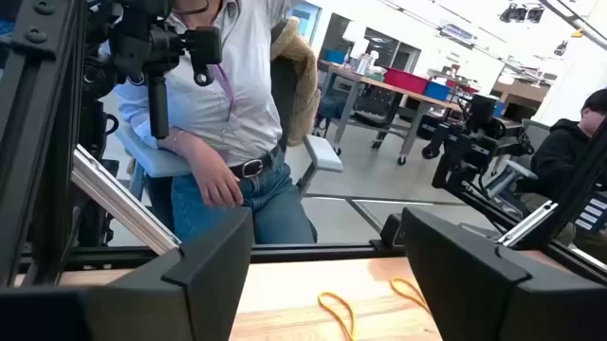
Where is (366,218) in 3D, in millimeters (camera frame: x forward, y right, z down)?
(2528, 527, 405)

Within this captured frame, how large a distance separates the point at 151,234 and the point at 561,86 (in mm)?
4793

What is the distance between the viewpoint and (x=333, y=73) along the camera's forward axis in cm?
381.8

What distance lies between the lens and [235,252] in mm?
86

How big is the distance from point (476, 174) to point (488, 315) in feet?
2.941

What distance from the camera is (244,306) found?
306 millimetres

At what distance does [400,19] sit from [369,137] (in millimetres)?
1805

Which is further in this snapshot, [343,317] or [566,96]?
[566,96]

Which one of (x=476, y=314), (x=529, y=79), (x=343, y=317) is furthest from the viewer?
(x=529, y=79)

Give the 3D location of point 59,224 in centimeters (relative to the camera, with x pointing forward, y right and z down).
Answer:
(26.3, -20.9, 4.8)

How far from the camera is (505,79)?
161.78 inches

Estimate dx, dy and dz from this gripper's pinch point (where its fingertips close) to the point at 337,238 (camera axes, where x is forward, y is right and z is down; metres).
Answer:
(2.012, 0.229, 0.458)

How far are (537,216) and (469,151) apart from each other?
9.54 inches

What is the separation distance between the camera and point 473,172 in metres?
0.848

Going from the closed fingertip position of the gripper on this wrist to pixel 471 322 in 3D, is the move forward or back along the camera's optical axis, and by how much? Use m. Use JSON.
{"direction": "back", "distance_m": 0.038}

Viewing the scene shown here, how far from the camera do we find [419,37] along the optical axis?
4.011 meters

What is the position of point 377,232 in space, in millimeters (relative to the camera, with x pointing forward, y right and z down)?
(2365, 573, 489)

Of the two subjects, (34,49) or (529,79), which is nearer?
(34,49)

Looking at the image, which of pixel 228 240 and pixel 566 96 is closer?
pixel 228 240

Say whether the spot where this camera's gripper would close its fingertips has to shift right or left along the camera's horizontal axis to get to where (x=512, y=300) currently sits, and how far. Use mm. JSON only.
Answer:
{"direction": "right", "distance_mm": 30}

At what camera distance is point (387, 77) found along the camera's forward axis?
356.3cm

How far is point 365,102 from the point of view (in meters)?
4.379

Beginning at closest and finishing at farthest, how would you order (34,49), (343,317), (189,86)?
(34,49)
(343,317)
(189,86)

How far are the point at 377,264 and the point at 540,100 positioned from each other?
4.598 m

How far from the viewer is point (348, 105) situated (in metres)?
3.795

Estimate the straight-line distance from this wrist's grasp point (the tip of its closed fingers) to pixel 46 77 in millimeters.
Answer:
179

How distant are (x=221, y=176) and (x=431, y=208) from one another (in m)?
3.019
